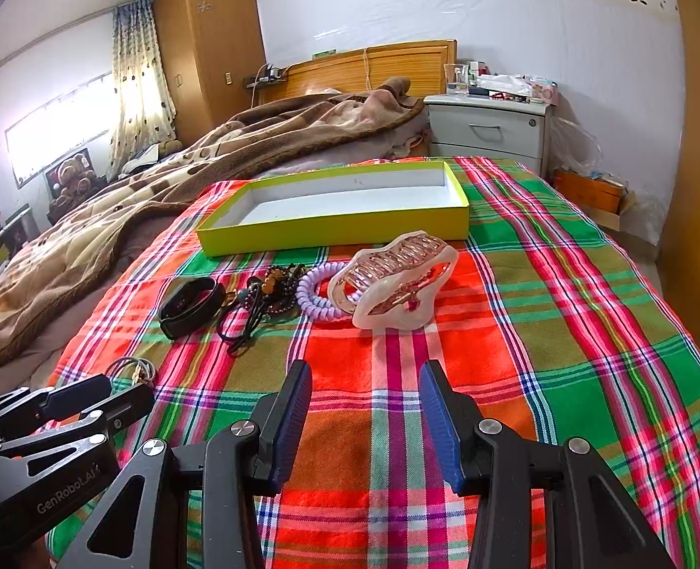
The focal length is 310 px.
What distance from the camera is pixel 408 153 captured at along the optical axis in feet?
3.140

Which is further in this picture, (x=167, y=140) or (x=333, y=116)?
(x=167, y=140)

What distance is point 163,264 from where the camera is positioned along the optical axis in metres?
0.321

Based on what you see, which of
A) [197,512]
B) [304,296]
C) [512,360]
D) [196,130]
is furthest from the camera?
[196,130]

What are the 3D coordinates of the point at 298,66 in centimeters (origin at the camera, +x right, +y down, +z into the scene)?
(-33.9, -136.3, 156.5)

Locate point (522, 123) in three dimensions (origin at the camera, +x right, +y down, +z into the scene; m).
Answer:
(0.503, -0.482, 0.718)

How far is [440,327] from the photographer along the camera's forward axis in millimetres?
192

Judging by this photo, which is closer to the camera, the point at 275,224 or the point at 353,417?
the point at 353,417

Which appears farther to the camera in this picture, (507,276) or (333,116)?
(333,116)

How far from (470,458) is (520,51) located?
147.7 centimetres

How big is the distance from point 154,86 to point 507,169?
2729 millimetres

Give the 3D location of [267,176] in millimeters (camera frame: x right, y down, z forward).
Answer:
(-185, -242, 643)

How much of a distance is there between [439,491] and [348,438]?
0.168 feet

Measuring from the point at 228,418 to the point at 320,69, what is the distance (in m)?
1.876

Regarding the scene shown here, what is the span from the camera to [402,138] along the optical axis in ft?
3.021

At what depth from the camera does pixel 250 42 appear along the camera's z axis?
64.19 inches

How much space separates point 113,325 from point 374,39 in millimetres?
1736

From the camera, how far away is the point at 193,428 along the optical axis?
15.2cm

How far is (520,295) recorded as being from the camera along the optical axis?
0.663 ft

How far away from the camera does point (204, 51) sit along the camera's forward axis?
56.82 inches

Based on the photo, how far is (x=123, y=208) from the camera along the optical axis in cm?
73.6

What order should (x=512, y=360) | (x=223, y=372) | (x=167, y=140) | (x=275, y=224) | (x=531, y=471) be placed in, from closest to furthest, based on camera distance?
1. (x=531, y=471)
2. (x=512, y=360)
3. (x=223, y=372)
4. (x=275, y=224)
5. (x=167, y=140)

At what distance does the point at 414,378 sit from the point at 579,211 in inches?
11.99
